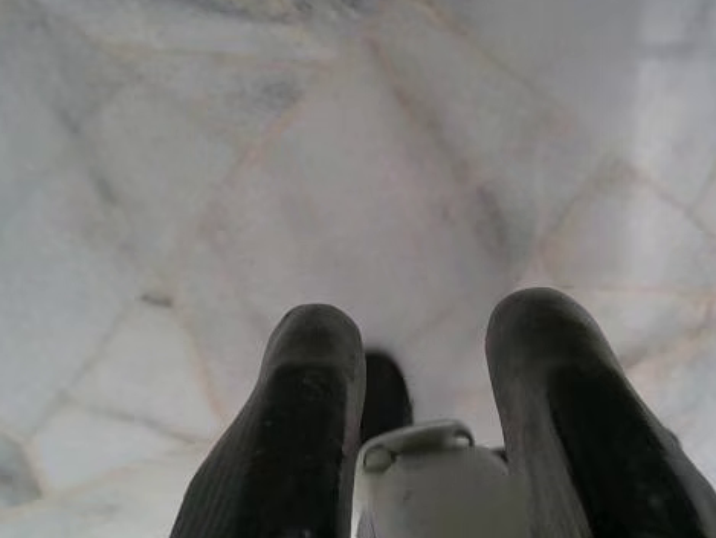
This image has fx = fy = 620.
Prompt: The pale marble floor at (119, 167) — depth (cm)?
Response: 67.3 cm

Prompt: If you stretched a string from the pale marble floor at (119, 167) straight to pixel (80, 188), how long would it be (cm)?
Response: 4.7 cm

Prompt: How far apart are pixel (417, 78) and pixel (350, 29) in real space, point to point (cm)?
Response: 9.1 cm

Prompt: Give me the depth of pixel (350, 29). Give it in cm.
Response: 69.3 cm

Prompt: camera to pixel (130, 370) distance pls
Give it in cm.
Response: 64.9 cm

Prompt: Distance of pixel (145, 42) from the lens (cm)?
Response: 69.0 cm

